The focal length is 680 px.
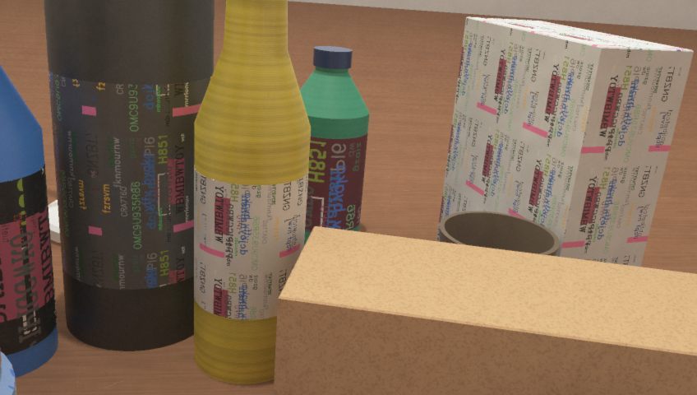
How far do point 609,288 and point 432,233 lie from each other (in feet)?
0.932

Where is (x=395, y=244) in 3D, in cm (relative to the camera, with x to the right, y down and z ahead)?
(2.4, 2.4, 34.7)

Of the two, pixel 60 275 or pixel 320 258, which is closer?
pixel 320 258

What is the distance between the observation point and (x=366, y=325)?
0.284 meters

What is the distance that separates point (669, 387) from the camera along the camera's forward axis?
274 millimetres

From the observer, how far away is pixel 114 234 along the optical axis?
36.5 centimetres

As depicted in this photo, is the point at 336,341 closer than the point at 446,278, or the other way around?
the point at 336,341

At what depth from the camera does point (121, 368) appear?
0.375 metres

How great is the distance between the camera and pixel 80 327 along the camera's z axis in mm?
394

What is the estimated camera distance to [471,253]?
34.5 centimetres

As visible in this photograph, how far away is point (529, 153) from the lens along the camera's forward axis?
0.436m

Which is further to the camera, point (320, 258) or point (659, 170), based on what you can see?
point (659, 170)

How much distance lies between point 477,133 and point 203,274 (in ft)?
0.777

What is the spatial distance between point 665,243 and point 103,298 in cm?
48.9

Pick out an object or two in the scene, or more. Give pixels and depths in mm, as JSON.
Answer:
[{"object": "box", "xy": [564, 132], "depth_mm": 403}, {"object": "bottle", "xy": [334, 142], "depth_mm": 515}]

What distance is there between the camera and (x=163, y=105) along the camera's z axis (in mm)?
350

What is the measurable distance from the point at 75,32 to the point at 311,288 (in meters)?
0.173

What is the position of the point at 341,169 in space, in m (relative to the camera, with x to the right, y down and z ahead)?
(-0.005, -0.021, 0.524)
